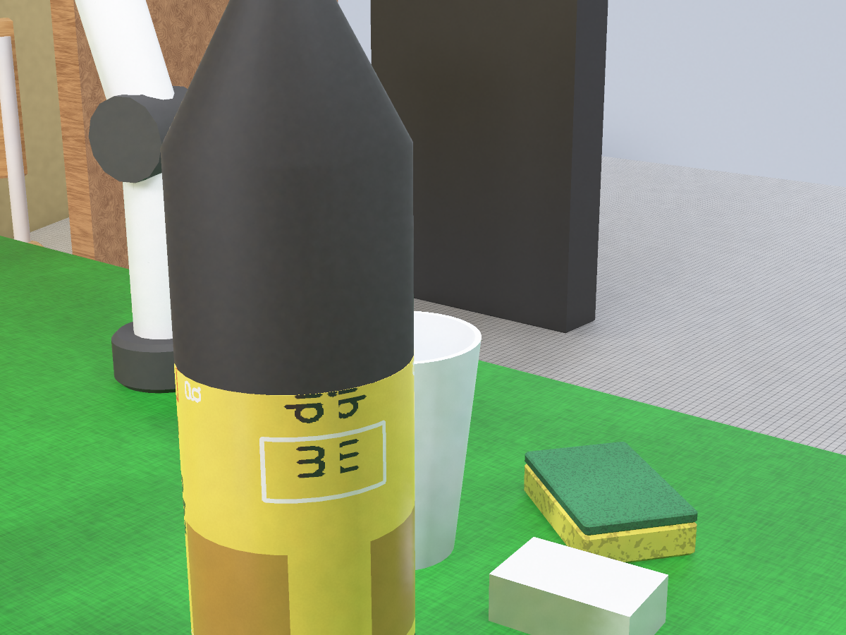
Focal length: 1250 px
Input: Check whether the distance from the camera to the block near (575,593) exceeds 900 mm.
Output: No.
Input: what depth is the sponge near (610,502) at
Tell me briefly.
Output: The distance between the lens and the sponge near (610,502) is 638 mm.
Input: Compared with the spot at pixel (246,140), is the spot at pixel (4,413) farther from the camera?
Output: Yes.
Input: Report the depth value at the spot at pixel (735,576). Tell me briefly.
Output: The estimated depth of the spot at pixel (735,576) from the camera is 615 mm.
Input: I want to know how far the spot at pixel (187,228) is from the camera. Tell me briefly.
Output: The spot at pixel (187,228) has a depth from the camera of 416 mm.
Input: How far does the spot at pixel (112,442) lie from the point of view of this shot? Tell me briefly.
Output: Relative to the camera, the spot at pixel (112,442) sits at a depth of 777 mm.
